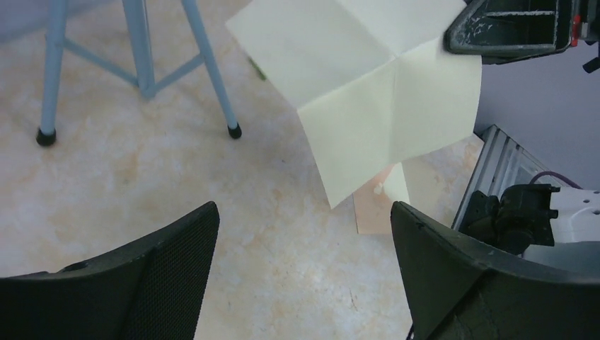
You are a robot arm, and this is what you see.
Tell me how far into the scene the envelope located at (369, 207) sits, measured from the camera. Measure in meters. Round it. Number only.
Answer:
0.51
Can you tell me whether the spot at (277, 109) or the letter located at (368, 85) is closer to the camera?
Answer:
letter located at (368, 85)
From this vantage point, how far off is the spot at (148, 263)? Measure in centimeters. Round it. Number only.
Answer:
8
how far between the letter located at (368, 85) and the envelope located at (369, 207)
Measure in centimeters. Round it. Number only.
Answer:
35
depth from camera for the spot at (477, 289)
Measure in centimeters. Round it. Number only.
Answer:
7
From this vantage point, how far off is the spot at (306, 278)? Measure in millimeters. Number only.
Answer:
425
